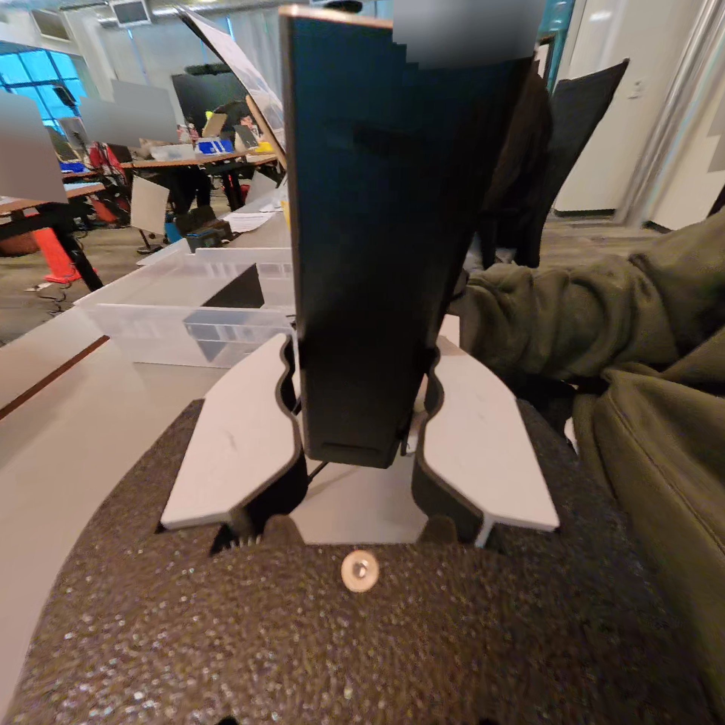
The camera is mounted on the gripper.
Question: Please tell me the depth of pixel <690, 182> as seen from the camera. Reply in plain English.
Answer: 2.550 meters or so.

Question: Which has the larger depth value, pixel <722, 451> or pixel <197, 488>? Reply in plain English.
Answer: That's pixel <722, 451>.

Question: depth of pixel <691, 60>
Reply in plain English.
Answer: I'd estimate 2.367 meters.

